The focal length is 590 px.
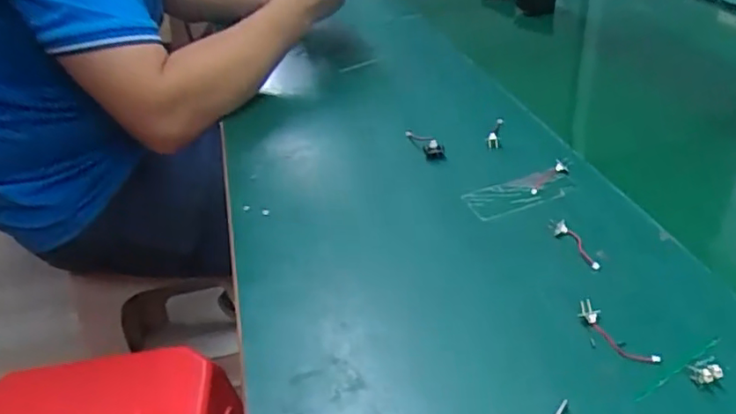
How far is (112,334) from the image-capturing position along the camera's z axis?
53.85 inches

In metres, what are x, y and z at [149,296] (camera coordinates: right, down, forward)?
(-0.578, 0.239, 1.602)

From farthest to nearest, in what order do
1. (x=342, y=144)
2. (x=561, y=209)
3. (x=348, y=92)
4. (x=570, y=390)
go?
1. (x=348, y=92)
2. (x=342, y=144)
3. (x=561, y=209)
4. (x=570, y=390)

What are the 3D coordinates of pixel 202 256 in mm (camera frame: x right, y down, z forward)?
(-251, 77, 917)

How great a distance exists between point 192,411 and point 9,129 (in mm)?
487

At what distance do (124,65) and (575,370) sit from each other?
24.78 inches

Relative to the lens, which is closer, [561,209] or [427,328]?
[427,328]

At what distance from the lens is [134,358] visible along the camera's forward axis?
2.549ft

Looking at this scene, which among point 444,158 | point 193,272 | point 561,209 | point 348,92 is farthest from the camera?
point 193,272

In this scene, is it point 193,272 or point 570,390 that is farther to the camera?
point 193,272

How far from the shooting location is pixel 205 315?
156.7 centimetres

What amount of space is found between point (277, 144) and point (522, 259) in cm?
35.6

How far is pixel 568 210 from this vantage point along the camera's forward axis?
0.520 meters

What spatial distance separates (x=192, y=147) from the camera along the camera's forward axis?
783 millimetres

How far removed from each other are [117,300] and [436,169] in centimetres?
97.9

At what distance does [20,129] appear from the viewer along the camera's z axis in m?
0.878

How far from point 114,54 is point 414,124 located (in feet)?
1.217

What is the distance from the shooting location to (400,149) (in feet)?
2.194

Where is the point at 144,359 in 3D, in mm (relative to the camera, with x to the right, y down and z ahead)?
(-287, 199, 777)

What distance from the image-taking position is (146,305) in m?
1.619

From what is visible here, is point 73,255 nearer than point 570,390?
No

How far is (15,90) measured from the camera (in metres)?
0.845

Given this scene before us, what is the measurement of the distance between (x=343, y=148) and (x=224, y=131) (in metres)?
0.158
